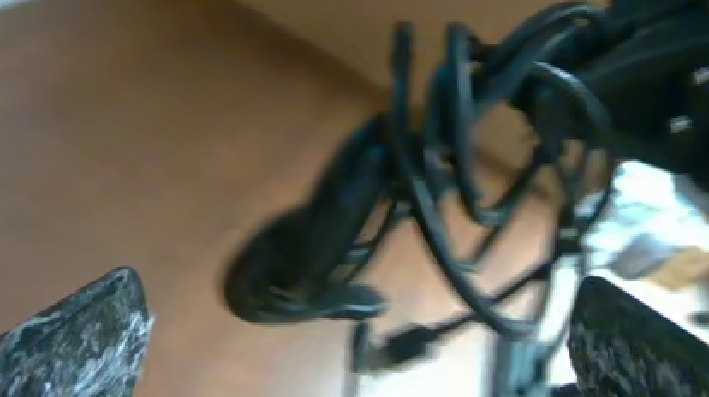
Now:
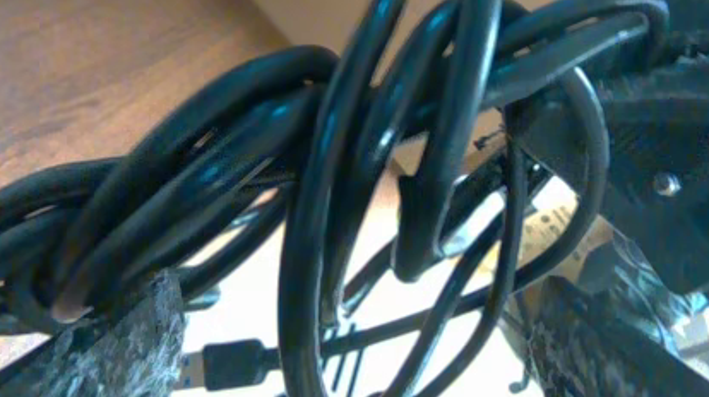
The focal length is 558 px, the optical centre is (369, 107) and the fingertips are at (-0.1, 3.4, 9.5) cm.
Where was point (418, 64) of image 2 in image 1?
[435, 104]
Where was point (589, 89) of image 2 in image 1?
[561, 74]
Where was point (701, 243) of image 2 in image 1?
out of view
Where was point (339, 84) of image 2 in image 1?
[397, 131]
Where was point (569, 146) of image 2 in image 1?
[575, 117]
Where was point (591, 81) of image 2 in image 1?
[565, 69]
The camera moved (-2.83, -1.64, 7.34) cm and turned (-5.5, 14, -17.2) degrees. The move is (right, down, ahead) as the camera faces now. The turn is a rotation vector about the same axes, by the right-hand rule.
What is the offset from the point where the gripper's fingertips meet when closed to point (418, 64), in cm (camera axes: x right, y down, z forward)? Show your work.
Match in image 1: (435, 104)
Lens distortion: small
Corrected for the turn = (435, 104) rotated by (5.5, -14, 17.2) degrees = (306, 50)
Disparity in x = 306 - 418 = -112 px
Pixels from centre = 306 - 369 = -63 px
Depth = (focal length * move right - pixels from centre * move ahead) / disparity = (558 * (-2.83) - (-63) * 7.34) / (-112) = (-1579.14 - (-462.42)) / (-112) = -1116.72 / (-112) = 10.0 cm
Right of the camera = (x - centre x) * depth / focal length = (418 - 369) * 10.0 / 558 = 0.9 cm
Down from the camera = (y - centre y) * depth / focal length = (64 - 107) * 10.0 / 558 = -0.8 cm
From the fingertips = (right, down, depth) - fingertips = (0.9, -0.8, 10.0) - (-0.1, 3.4, 9.5) = (1.0, -4.2, 0.5) cm
Would the fingertips close on that exact spot? no
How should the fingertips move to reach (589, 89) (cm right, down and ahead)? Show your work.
Match in image 1: (561, 74)
Lens distortion: small
Corrected for the turn = (561, 74) rotated by (5.5, -14, 17.2) degrees = (429, 60)
Disparity in x = 429 - 589 = -160 px
Pixels from centre = 429 - 369 = 60 px
Depth = (focal length * move right - pixels from centre * move ahead) / disparity = (558 * (-2.83) - 60 * 7.34) / (-160) = (-1579.14 - 440.4) / (-160) = -2019.54 / (-160) = 12.6 cm
Right of the camera = (x - centre x) * depth / focal length = (589 - 369) * 12.6 / 558 = 5.0 cm
Down from the camera = (y - centre y) * depth / focal length = (89 - 107) * 12.6 / 558 = -0.4 cm
From the fingertips = (right, down, depth) - fingertips = (5.0, -0.4, 12.6) - (-0.1, 3.4, 9.5) = (5.1, -3.8, 3.1) cm
Would the fingertips close on that exact spot? no
